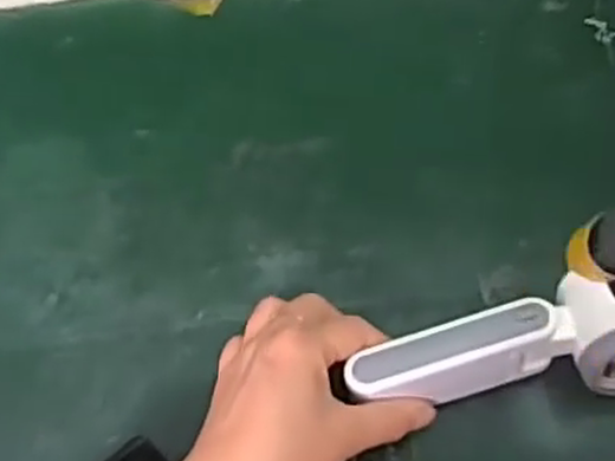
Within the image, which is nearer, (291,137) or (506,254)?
(506,254)

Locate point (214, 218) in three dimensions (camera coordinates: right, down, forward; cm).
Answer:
(-5.5, -0.7, 52.8)

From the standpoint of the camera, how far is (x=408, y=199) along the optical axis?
524mm

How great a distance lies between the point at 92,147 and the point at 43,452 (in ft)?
0.667

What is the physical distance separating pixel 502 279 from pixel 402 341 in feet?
0.289

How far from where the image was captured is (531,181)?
522 millimetres

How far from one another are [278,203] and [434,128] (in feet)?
0.359

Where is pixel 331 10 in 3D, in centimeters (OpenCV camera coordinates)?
(1.7, -15.2, 62.2)

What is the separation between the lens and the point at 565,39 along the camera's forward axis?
588 millimetres

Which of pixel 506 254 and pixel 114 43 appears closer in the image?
pixel 506 254

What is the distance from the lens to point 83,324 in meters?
0.497

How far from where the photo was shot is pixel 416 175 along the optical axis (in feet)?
1.749

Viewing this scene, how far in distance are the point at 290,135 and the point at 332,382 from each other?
192 mm

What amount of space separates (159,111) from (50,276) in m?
0.133

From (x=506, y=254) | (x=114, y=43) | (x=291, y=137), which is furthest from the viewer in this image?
(x=114, y=43)

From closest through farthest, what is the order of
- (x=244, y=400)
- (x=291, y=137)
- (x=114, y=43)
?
(x=244, y=400)
(x=291, y=137)
(x=114, y=43)

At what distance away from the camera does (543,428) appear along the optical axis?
17.16 inches

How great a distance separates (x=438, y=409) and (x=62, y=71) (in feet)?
1.124

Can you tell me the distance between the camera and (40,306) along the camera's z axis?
506 millimetres

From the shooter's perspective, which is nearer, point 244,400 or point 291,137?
point 244,400

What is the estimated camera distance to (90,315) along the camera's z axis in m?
0.501

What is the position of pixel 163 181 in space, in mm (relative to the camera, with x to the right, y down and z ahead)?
(-88, -30, 549)

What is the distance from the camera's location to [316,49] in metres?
0.601
